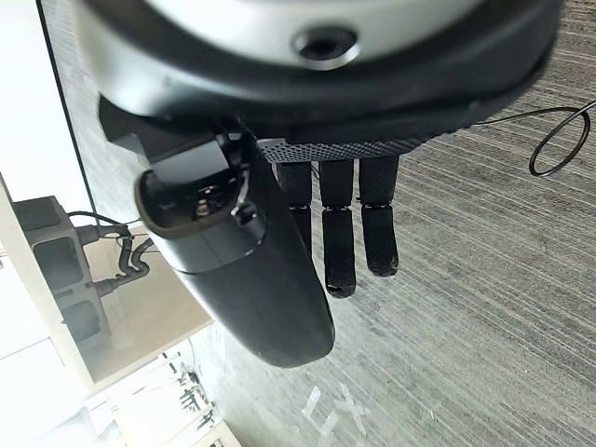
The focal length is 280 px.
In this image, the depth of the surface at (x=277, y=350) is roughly 3.5 in.
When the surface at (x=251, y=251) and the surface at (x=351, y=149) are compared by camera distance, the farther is the surface at (x=351, y=149).
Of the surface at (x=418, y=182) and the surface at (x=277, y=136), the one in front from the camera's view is the surface at (x=277, y=136).
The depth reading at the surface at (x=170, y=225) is 2.5 in.
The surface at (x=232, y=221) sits 2.5 in from the camera.
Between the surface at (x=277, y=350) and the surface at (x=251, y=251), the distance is 1.5 in.
